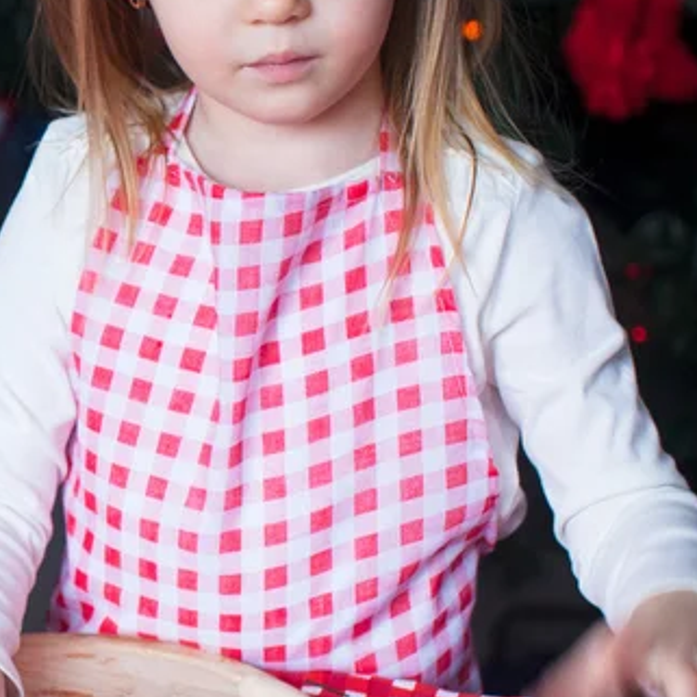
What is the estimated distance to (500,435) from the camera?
4.06 feet

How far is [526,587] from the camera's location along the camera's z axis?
2.67 m

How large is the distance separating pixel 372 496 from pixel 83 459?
0.59ft

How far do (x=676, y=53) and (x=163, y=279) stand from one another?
4.57ft

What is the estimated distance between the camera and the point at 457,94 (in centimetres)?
122

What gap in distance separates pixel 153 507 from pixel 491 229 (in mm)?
259

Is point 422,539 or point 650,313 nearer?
point 422,539

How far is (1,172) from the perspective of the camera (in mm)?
3840

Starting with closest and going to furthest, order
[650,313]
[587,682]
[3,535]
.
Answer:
[587,682], [3,535], [650,313]

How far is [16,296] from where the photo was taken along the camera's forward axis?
121 cm

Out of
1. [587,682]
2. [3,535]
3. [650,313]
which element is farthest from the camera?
[650,313]

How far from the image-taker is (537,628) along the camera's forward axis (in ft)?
8.38

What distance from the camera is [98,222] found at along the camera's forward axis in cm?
120

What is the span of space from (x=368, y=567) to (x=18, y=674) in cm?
26

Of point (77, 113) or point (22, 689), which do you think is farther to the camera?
point (77, 113)

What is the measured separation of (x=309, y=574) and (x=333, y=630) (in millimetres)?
38

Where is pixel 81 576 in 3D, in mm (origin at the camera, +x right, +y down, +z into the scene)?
(-163, 139, 1237)

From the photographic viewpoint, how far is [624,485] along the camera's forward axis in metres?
1.12

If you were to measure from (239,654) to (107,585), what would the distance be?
0.10 metres

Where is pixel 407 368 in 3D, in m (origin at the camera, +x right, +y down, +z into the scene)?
(0.03, 0.01, 1.19)

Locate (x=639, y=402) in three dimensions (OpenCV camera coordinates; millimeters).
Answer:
(172, 32, 1184)

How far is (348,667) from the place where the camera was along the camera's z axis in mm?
1203

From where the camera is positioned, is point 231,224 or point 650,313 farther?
point 650,313
